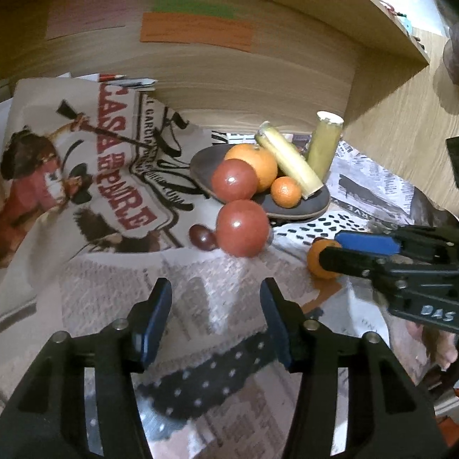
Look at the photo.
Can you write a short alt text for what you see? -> Red and orange round produce and a dark plate sit on newspaper in front of robot grippers.
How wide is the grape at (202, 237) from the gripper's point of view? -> 2.0 cm
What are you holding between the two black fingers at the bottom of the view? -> Nothing
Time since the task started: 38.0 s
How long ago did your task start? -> 38.0 seconds
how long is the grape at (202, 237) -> 2.9 cm
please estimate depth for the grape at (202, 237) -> 18.6 cm
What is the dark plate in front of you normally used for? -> Holding or serving food
